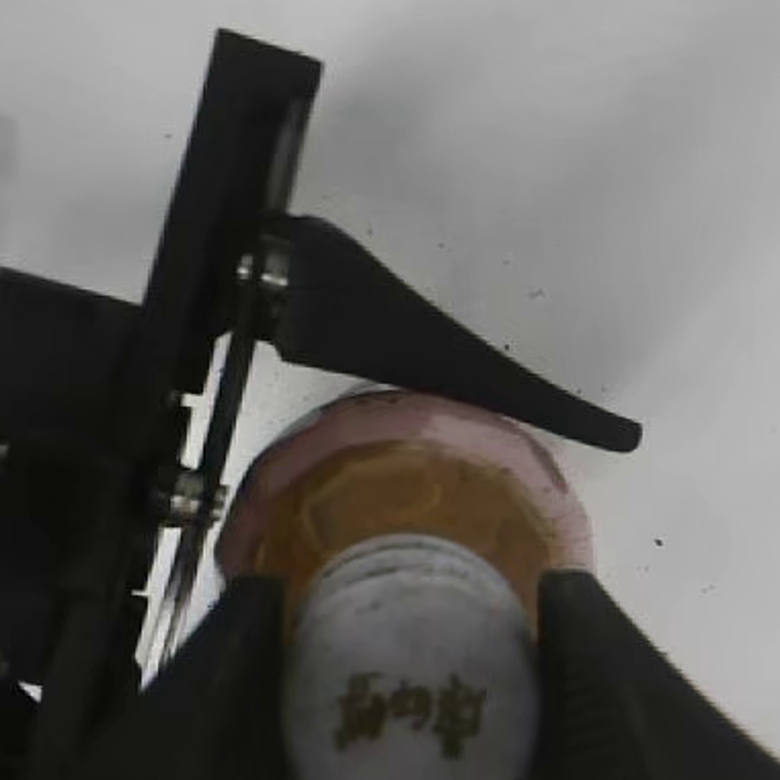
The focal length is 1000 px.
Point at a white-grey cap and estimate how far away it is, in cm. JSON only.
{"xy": [409, 668], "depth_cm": 11.0}
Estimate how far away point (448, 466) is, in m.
0.155
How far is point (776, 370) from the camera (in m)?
0.324
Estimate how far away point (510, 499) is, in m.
0.155
